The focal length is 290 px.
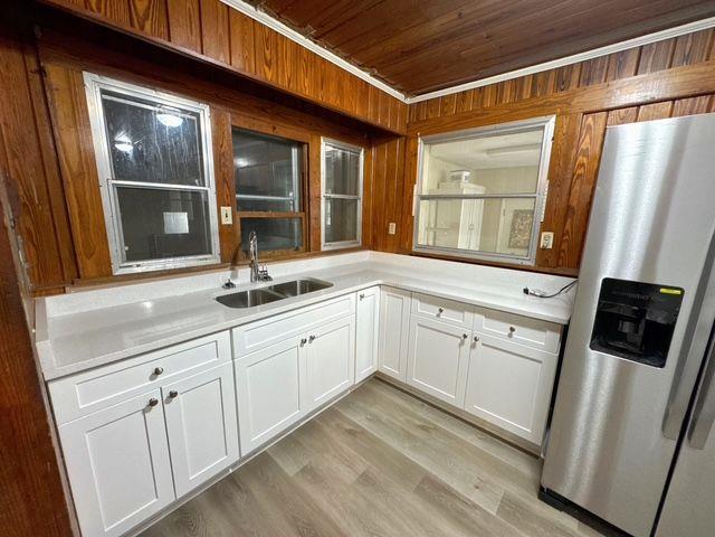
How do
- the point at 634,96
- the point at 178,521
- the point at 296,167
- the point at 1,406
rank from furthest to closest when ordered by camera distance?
1. the point at 296,167
2. the point at 634,96
3. the point at 178,521
4. the point at 1,406

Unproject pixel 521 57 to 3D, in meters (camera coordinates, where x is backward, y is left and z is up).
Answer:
(-1.81, -1.03, 1.32)

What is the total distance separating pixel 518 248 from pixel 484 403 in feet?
3.63

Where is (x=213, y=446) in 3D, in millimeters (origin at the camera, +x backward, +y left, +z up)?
(-1394, 693, -860)

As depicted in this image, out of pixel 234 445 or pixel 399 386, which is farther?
pixel 399 386

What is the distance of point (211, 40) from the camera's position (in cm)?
133

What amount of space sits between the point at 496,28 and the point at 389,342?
2.06 meters

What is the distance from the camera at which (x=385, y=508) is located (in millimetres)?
1413

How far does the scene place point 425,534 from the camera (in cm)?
130

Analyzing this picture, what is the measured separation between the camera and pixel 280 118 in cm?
194

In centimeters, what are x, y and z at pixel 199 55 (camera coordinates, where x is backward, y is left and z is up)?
(-131, 72, 96)

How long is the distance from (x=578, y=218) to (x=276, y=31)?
6.74ft

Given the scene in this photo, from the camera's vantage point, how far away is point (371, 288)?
2166 millimetres

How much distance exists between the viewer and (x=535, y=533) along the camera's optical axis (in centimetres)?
132

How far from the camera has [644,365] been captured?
1.14 metres

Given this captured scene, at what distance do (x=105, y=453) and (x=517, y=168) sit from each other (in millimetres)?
2843

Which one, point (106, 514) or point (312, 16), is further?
point (312, 16)

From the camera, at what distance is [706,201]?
980 millimetres

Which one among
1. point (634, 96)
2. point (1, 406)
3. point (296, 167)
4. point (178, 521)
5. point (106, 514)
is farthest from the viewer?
point (296, 167)

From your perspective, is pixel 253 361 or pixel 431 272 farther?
pixel 431 272

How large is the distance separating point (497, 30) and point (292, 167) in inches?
58.7

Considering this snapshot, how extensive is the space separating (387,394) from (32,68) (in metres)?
2.59

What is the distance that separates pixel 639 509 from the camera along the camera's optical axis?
4.00 ft
